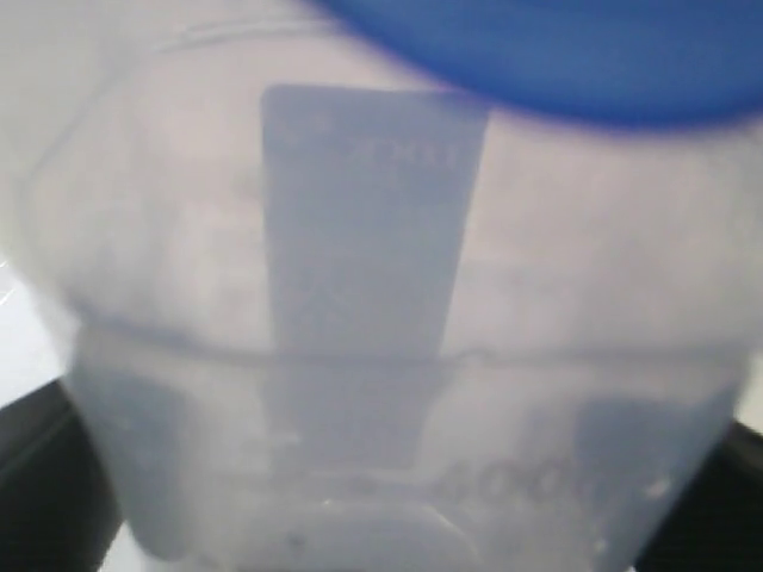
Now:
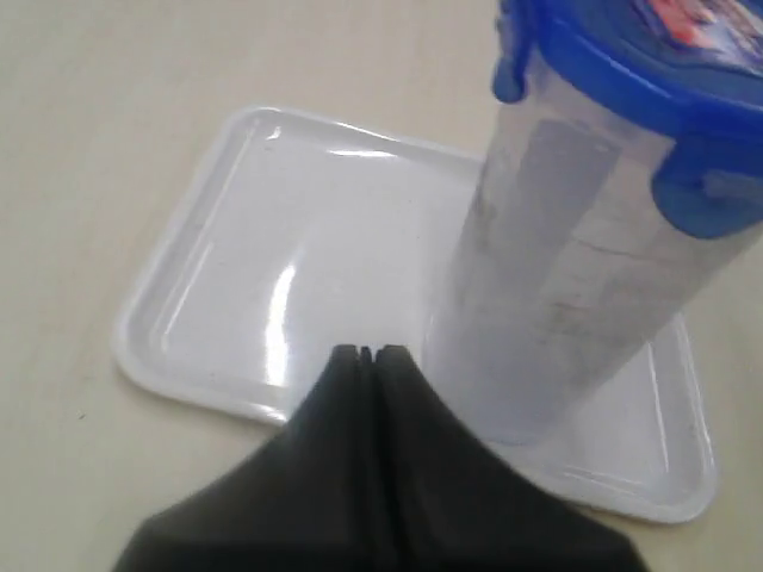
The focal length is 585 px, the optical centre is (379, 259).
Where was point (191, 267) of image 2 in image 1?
out of view
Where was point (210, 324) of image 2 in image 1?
out of view
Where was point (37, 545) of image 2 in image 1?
out of view
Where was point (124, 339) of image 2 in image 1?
out of view
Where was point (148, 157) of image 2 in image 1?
out of view
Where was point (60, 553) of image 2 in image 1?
out of view
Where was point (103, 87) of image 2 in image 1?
out of view
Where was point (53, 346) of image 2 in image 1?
out of view
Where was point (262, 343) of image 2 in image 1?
out of view
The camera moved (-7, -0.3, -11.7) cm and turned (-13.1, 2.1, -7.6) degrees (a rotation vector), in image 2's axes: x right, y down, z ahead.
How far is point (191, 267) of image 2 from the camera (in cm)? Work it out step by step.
Same point in image 1: out of view, so can't triangulate
Estimated depth ~ 28.0 cm
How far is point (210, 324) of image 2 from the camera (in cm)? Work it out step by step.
Same point in image 1: out of view, so can't triangulate
Estimated depth ~ 26.3 cm
